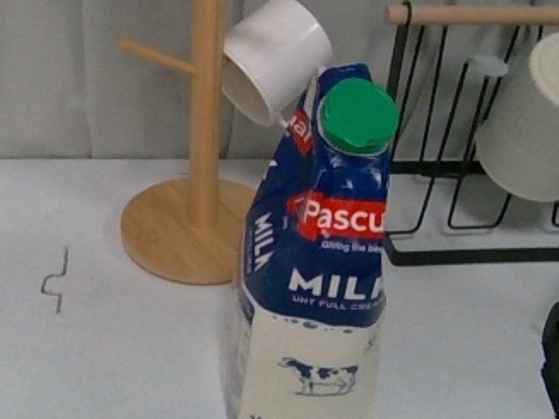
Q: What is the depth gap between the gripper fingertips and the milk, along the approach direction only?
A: Around 5.8 in
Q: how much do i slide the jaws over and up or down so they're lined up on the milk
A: Right: 1.8 in, then down: 5.3 in
